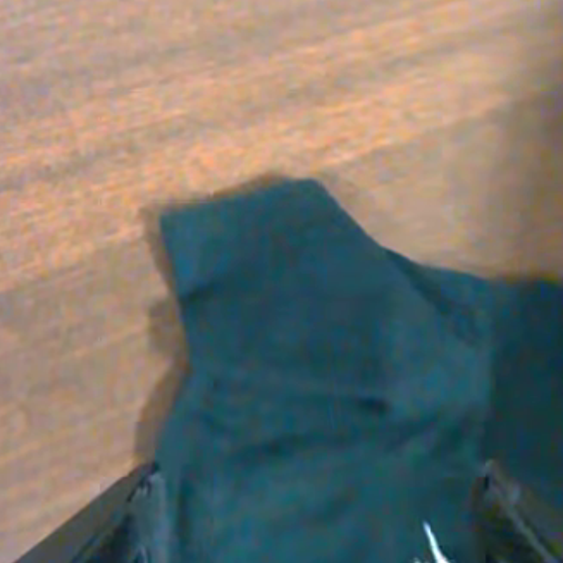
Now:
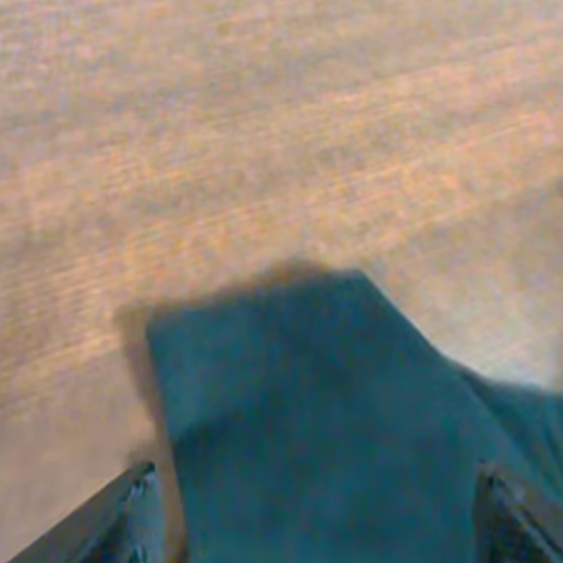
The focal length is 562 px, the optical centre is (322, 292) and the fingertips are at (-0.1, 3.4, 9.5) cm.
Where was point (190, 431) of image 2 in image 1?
[192, 290]
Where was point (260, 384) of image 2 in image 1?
[243, 260]
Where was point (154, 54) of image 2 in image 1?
[161, 20]
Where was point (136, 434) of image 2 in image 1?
[155, 294]
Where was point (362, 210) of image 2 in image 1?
[323, 136]
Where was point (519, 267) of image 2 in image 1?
[453, 179]
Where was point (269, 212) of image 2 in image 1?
[249, 139]
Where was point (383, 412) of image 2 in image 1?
[335, 284]
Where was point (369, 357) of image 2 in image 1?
[323, 245]
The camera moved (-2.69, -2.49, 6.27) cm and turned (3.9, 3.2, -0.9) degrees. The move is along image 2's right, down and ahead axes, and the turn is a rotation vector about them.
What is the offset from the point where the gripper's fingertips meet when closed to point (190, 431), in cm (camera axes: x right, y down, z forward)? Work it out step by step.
Same point in image 1: (192, 290)
Lens distortion: small
Corrected for the turn = (192, 290) rotated by (-3.9, -3.2, 0.9) degrees = (158, 326)
Shift in y = 326 − 431 = -105 px
Pixels from centre = 326 − 292 = 34 px
Depth = (focal length × move down − pixels from centre × move ahead) / shift = (562 × (-2.49) − 34 × 6.27) / (-105) = (-1399.38 − 213.18) / (-105) = -1612.56 / (-105) = 15.4 cm
Right of the camera = (x − centre x) × depth / focal length = (190 − 322) × 15.4 / 562 = -3.6 cm
Down from the camera = (y − centre y) × depth / focal length = (431 − 292) × 15.4 / 562 = 3.8 cm
Offset = (right, down, depth) − fingertips = (-3.6, 3.8, 15.4) − (-0.1, 3.4, 9.5) = (-3.5, 0.4, 5.9) cm
If I closed now, would that point be between the fingertips? no
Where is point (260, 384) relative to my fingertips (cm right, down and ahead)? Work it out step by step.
Same point in image 1: (243, 260)
Lens distortion: small
Corrected for the turn = (243, 260) rotated by (-3.9, -3.2, 0.9) degrees = (211, 297)
Shift in y = 297 − 384 = -87 px
Pixels from centre = 297 − 292 = 5 px
Depth = (focal length × move down − pixels from centre × move ahead) / shift = (562 × (-2.49) − 5 × 6.27) / (-87) = (-1399.38 − 31.35) / (-87) = -1430.73 / (-87) = 16.4 cm
Right of the camera = (x − centre x) × depth / focal length = (260 − 322) × 16.4 / 562 = -1.8 cm
Down from the camera = (y − centre y) × depth / focal length = (384 − 292) × 16.4 / 562 = 2.7 cm
Offset = (right, down, depth) − fingertips = (-1.8, 2.7, 16.4) − (-0.1, 3.4, 9.5) = (-1.7, -0.7, 6.9) cm
If I closed now, would that point be between the fingertips? no
